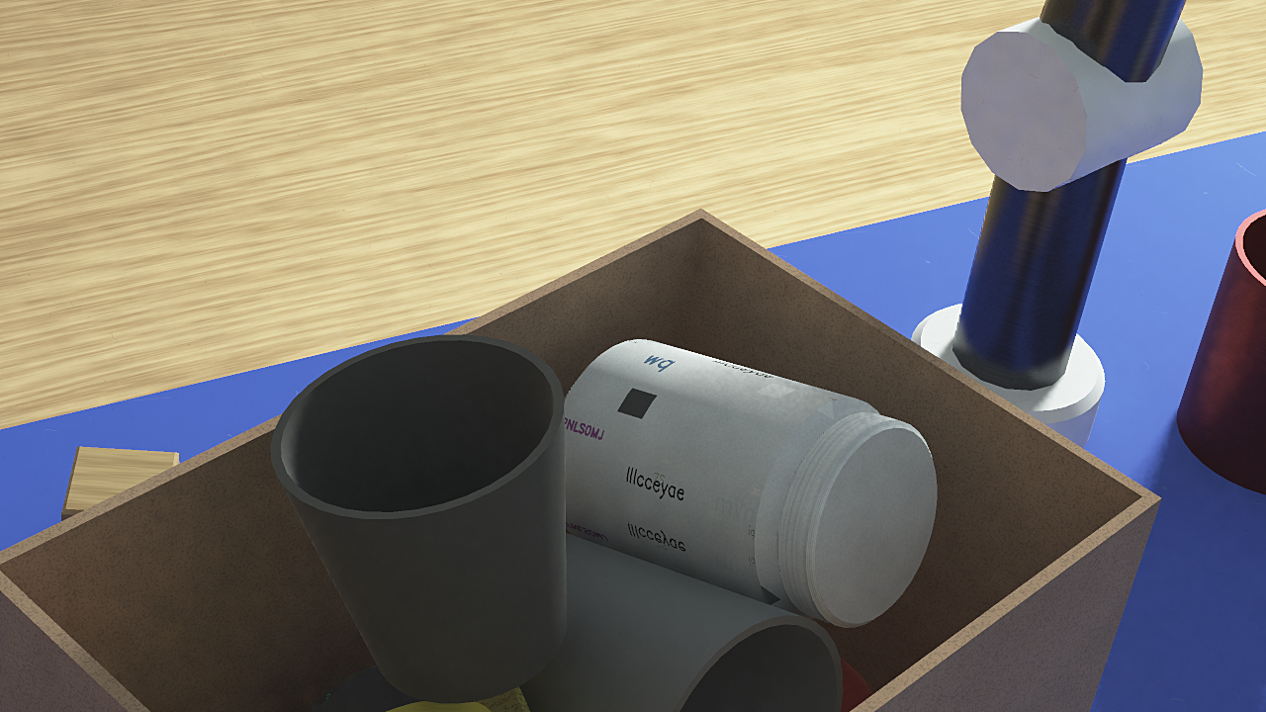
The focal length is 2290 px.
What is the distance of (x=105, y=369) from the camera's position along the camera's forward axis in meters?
2.30

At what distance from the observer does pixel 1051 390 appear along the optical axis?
0.99 meters

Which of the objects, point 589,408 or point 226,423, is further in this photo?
point 226,423

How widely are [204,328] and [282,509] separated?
1.68 m

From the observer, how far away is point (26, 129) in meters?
2.63

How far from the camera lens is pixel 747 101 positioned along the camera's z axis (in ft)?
9.39

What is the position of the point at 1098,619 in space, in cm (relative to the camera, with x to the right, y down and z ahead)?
(15.0, 8.5, 73.7)

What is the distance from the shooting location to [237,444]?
69.1 cm

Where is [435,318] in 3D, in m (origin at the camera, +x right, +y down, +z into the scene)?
(-0.209, -0.039, 2.430)

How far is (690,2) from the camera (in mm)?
3048

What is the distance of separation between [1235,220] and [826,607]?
1.820 ft

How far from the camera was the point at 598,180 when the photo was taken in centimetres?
267.9

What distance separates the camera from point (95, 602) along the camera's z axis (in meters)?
0.68

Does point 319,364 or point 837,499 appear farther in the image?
point 319,364

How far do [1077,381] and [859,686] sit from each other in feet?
0.87

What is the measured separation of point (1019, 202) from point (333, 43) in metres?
2.02

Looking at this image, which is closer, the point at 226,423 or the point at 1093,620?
the point at 1093,620
